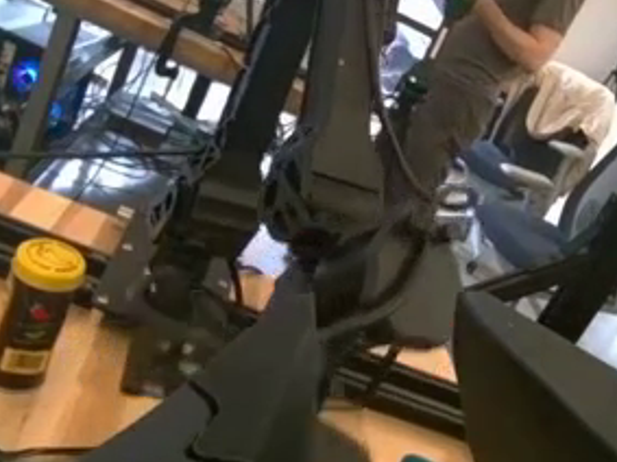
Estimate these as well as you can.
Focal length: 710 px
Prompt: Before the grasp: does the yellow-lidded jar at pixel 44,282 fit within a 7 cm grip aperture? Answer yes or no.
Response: yes

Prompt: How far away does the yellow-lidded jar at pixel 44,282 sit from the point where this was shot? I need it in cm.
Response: approximately 49.4 cm

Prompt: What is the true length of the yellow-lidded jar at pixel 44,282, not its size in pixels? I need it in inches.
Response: approximately 4.5 in

